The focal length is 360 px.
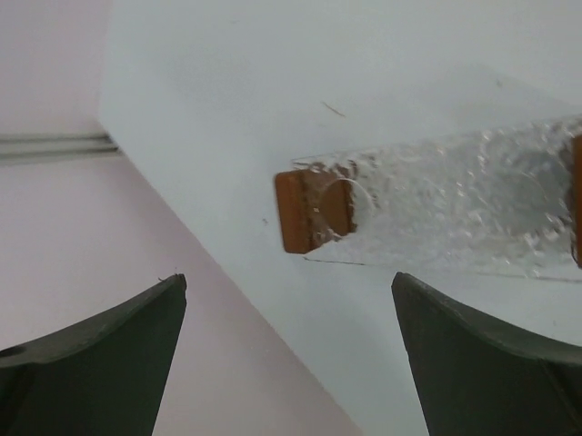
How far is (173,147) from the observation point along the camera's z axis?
0.453m

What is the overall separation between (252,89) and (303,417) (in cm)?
35.6

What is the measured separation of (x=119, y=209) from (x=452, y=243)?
438 millimetres

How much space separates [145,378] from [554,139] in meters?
0.242

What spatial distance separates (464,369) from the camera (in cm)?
8.6

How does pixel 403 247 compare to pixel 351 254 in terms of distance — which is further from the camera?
pixel 351 254

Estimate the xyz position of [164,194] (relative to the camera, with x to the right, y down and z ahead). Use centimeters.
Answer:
(-18.1, -3.6, 49.3)

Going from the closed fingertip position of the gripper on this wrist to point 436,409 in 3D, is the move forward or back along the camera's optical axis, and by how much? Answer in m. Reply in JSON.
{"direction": "back", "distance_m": 0.046}

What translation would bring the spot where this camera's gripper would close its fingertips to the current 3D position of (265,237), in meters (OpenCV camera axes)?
(-0.029, 0.000, 0.235)

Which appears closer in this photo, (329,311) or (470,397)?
(470,397)

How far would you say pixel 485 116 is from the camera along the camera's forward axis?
227 millimetres

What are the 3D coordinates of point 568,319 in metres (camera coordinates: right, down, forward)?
(0.175, 0.063, 0.224)

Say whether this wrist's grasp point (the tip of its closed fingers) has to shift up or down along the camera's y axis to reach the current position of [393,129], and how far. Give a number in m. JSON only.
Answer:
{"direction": "up", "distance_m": 0.087}

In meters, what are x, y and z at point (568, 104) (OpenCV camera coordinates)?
(0.156, -0.066, 0.200)

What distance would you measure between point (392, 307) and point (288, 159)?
0.540 ft

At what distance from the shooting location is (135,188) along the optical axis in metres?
0.545

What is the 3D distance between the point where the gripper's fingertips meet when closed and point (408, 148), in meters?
0.160

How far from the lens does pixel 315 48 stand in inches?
11.57

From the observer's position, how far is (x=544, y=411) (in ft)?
0.197

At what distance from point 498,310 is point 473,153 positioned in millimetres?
112

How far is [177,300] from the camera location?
0.446 ft

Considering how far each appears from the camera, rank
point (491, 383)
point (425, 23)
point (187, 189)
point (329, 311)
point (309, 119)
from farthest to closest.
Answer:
1. point (187, 189)
2. point (329, 311)
3. point (309, 119)
4. point (425, 23)
5. point (491, 383)

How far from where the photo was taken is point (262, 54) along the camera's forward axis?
0.330 metres

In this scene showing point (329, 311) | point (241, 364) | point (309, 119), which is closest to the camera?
point (309, 119)

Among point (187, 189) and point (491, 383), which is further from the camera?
point (187, 189)

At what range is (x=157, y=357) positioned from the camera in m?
0.116

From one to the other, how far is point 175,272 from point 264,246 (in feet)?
0.836
